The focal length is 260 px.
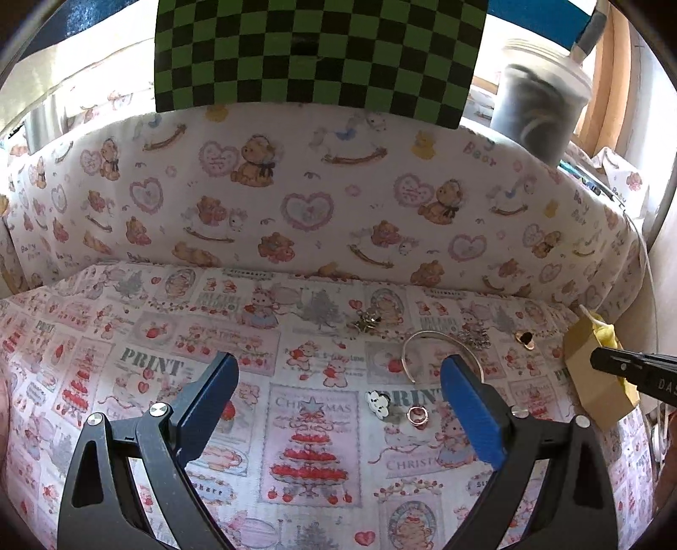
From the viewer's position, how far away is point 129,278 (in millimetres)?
183

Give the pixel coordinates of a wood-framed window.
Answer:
[609,85]

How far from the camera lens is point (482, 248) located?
195 millimetres

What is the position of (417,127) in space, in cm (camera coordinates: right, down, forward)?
(4.9, -9.3, 13.1)

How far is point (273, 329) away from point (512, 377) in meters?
0.19

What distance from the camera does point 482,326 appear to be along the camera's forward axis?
200 mm

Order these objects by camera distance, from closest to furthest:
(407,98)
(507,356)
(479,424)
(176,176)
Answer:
(479,424), (407,98), (176,176), (507,356)

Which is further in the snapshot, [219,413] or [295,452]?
[295,452]

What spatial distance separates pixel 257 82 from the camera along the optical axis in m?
0.10

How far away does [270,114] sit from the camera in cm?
12.5

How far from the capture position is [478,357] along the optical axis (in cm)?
17.6

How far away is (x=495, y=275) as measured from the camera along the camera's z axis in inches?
8.53

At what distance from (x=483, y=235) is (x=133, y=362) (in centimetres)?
27.8

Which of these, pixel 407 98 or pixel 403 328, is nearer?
pixel 407 98

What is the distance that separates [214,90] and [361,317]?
0.582 feet

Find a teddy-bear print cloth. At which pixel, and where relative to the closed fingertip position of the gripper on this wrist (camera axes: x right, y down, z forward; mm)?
(338, 198), offset (2, -91, 38)

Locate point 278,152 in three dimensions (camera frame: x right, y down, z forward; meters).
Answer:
(-0.036, -0.080, 0.144)

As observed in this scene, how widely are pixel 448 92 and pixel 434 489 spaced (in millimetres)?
214

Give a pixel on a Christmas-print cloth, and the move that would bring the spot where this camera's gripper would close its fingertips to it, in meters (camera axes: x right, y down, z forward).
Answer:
[313,423], offset (-0.013, 0.044, 0.001)

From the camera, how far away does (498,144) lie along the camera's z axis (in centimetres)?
13.5
